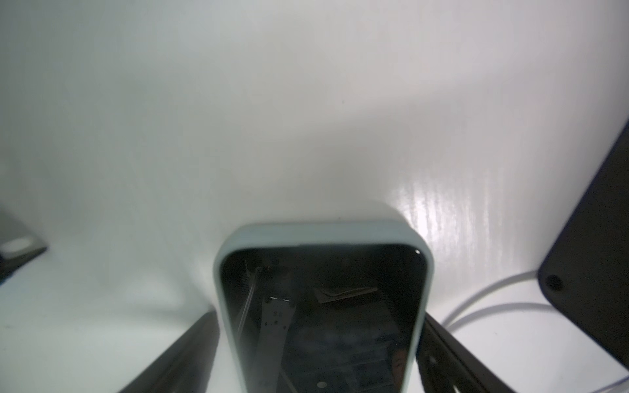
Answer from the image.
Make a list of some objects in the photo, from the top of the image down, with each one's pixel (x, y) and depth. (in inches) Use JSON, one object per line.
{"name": "gray cable", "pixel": [528, 275], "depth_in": 3.5}
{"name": "gray cable", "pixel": [473, 316], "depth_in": 3.8}

